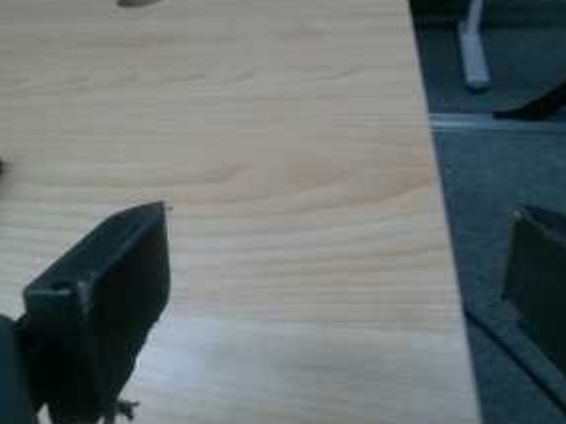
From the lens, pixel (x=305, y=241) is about 17.7 cm away.
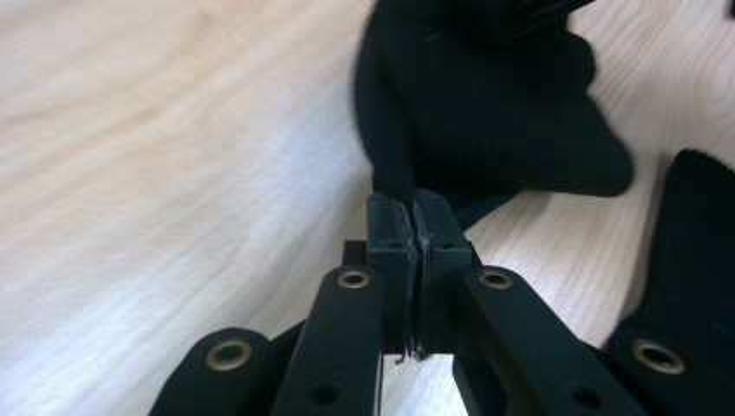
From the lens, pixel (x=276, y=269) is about 13.1 cm away.
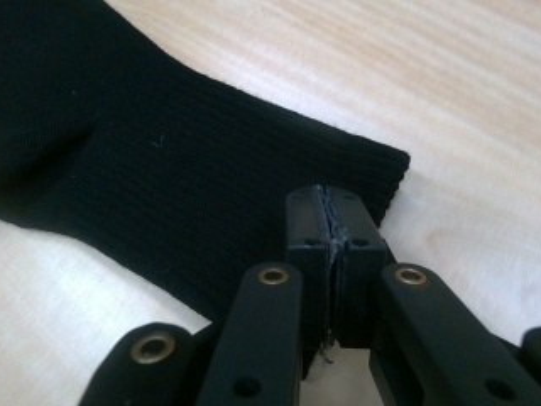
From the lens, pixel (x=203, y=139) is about 11.9 cm away.
